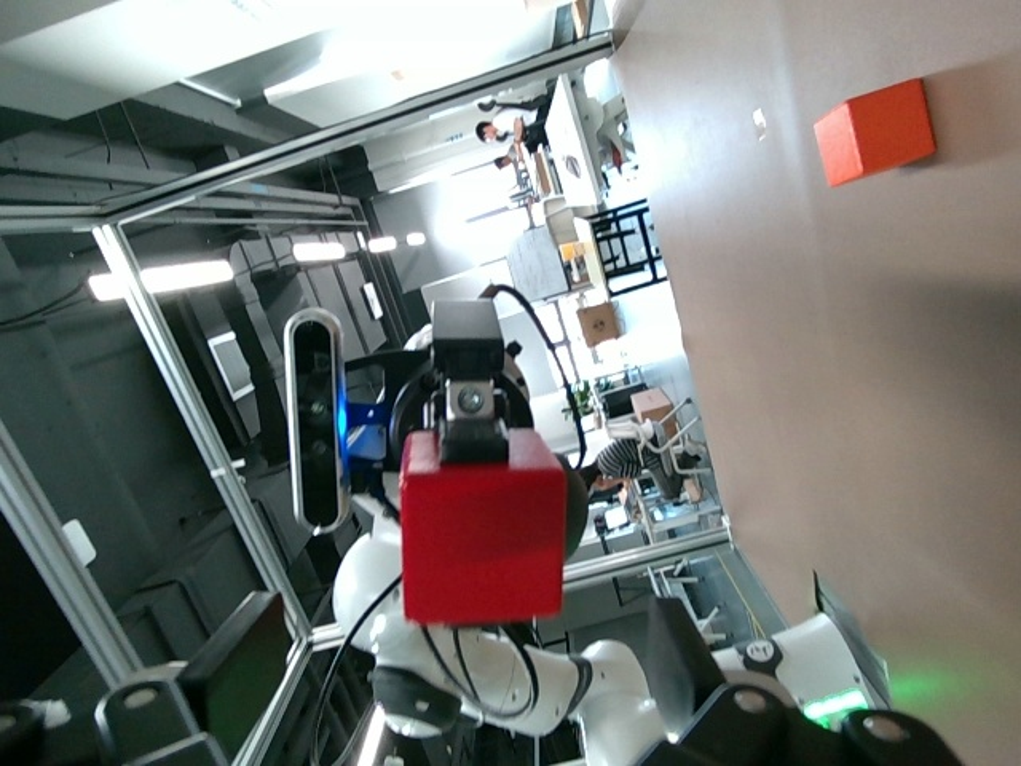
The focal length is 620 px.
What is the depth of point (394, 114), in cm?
127.3
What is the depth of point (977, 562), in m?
0.482
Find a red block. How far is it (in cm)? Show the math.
Position in the image: (878, 131)
Edges: (863, 94), (886, 169)
Span in the image = sqrt((886 - 863)^2 + (169 - 94)^2) = 78 px
Actual span ≈ 5.0 cm
Depth = focal length * actual span / span in the image = 620 * 5.0 / 78 = 39.7 cm
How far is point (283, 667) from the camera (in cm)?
15.1
